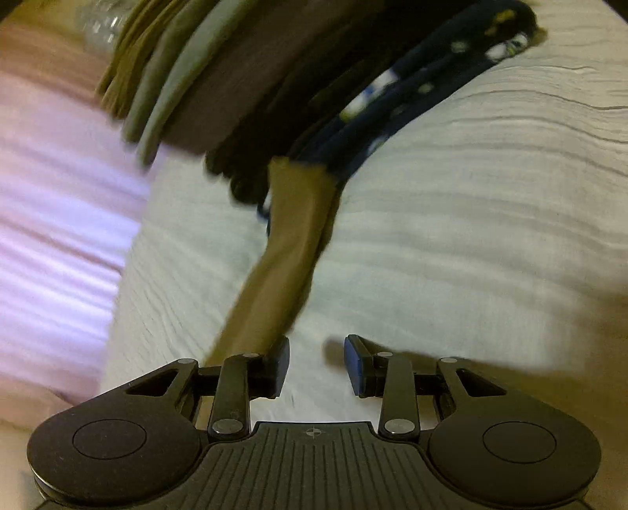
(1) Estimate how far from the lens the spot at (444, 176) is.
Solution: approximately 0.167m
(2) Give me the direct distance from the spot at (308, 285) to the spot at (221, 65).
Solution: approximately 0.180m
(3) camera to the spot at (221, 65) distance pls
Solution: approximately 0.158m
